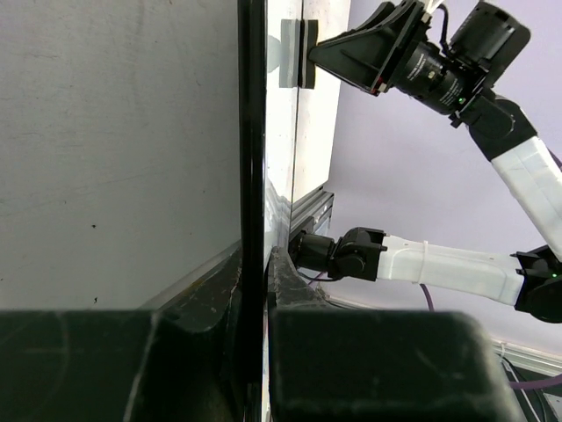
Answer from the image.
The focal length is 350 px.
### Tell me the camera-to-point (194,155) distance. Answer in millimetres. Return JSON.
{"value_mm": 270}

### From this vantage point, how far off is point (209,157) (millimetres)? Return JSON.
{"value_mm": 291}

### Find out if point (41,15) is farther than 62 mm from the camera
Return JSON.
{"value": true}

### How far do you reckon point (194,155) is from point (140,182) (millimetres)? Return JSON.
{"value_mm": 62}

